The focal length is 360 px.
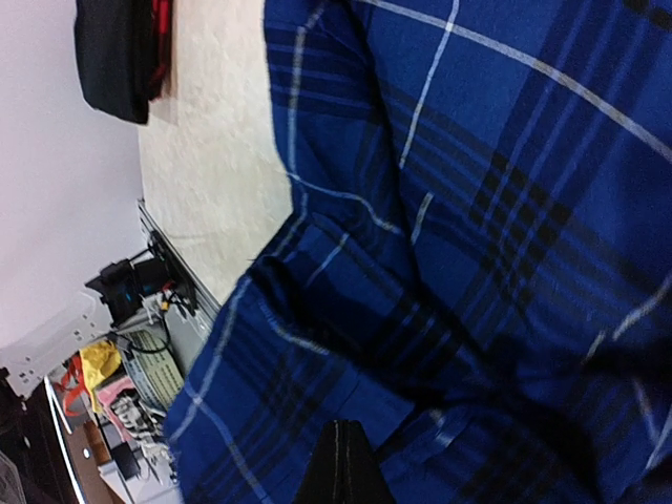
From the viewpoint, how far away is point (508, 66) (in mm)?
107

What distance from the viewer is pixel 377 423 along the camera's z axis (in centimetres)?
14.2

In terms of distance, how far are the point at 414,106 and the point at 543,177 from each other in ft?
0.21

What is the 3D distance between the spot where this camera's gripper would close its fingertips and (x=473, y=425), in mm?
83

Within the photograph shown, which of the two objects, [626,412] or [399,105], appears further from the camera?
[399,105]

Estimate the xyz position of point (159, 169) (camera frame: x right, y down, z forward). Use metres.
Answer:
(-0.278, -0.126, 0.500)

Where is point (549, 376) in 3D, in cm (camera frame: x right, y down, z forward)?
(8.7, 5.2, 12.4)

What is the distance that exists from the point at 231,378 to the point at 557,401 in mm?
163

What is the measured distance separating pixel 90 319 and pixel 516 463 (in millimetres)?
525

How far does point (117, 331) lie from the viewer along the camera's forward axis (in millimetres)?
750

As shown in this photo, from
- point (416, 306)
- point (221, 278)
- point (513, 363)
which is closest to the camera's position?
point (513, 363)

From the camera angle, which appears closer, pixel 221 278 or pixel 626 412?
pixel 626 412

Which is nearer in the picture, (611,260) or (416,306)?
(611,260)

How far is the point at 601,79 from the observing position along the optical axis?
0.08 meters

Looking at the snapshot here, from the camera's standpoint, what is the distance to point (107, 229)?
64.6cm

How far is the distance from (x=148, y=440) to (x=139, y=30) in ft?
3.20

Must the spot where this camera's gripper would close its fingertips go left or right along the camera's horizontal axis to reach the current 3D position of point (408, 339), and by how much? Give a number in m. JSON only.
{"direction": "right", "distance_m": 0.033}

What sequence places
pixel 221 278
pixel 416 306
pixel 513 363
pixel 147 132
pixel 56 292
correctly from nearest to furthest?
1. pixel 513 363
2. pixel 416 306
3. pixel 221 278
4. pixel 147 132
5. pixel 56 292

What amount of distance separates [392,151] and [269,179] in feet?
0.44

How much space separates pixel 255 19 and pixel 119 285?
43.0cm

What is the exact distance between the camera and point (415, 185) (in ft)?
0.52

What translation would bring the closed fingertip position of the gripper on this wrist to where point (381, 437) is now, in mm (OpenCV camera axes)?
(18, 28, 46)

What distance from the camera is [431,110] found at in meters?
0.14

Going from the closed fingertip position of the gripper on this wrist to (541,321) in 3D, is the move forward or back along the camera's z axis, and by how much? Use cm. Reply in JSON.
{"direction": "forward", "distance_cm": 2.9}

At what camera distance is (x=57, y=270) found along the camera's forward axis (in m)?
0.59

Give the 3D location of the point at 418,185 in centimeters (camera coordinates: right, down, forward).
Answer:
(3.6, -3.0, 15.7)

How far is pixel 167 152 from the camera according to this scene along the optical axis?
450 mm
